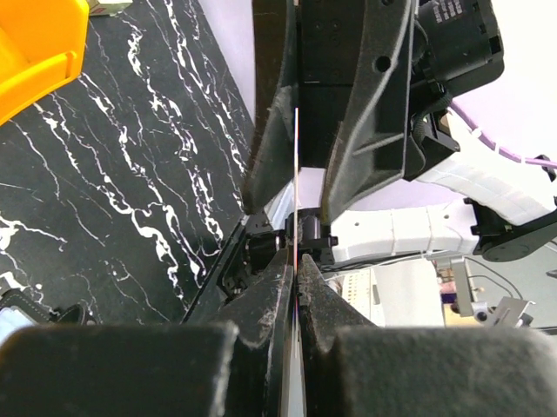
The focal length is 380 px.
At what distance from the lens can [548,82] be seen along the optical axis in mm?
595

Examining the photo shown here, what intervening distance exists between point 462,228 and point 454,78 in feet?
0.866

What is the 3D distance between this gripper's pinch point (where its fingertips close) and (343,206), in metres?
0.037

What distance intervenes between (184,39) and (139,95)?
167 millimetres

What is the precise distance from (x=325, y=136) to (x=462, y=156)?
185 millimetres

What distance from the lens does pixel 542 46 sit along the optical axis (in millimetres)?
570

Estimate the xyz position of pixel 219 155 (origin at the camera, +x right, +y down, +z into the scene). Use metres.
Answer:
(-0.090, -0.083, 0.594)

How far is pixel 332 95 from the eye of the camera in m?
0.216

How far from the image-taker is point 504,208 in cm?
41.2

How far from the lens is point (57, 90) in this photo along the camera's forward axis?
35.1 centimetres

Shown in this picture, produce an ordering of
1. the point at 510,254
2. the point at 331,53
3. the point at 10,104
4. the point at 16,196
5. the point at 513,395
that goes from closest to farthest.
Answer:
the point at 513,395 < the point at 331,53 < the point at 10,104 < the point at 16,196 < the point at 510,254

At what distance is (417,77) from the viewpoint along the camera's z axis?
270 mm

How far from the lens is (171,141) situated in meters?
0.489

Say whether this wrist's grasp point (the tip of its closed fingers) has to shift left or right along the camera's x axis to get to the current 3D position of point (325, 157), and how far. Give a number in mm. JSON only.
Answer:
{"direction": "right", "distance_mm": 24}

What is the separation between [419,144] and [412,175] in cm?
4.1

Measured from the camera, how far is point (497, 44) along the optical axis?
245 millimetres

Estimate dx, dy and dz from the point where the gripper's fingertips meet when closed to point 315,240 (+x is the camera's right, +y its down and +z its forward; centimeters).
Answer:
(4.5, 2.5, 36.8)

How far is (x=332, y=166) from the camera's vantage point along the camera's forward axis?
160 mm

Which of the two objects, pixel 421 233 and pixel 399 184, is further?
pixel 399 184

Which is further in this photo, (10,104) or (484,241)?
(484,241)

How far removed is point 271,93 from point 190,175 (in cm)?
34.0

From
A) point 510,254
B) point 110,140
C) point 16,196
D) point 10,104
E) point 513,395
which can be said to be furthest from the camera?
point 510,254

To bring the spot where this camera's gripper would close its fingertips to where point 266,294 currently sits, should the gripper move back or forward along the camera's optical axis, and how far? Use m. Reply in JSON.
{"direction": "back", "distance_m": 0.053}

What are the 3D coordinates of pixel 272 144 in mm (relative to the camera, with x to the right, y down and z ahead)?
(-2, -31, 185)

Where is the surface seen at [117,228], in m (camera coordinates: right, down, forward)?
(-0.159, 0.019, 0.380)

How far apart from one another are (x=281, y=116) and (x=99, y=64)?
302 millimetres

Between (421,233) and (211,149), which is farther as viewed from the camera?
(211,149)
